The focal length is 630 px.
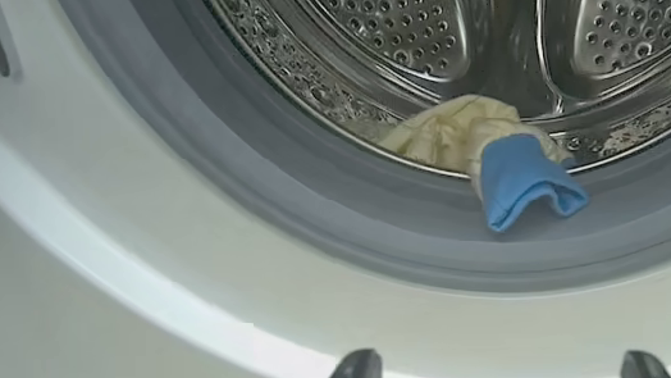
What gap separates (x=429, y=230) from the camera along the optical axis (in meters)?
0.29

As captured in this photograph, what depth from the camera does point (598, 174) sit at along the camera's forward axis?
27.5 cm

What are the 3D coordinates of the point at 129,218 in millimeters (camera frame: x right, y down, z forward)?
(-91, 15, 321)

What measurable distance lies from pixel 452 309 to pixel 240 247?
0.345 ft

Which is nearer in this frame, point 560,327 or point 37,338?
point 560,327

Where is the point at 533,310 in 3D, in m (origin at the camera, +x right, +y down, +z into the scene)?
(0.094, 0.059, 0.292)

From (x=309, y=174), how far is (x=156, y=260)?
9.3cm

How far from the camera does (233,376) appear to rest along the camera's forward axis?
0.34 metres

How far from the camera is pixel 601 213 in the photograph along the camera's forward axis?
0.26 m

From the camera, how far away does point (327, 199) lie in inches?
11.43

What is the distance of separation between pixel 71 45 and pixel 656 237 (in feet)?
0.80

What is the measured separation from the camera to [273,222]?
0.30 m

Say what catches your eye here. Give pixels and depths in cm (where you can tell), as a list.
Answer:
- grey gasket [229,139]: 28.4 cm
- blue cloth [520,187]: 28.7 cm
- pale garment [448,132]

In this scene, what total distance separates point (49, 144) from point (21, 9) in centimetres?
5.8

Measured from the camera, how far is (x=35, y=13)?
272 mm

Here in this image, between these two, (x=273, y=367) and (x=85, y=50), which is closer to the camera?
(x=85, y=50)

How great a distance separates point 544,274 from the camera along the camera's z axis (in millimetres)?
278
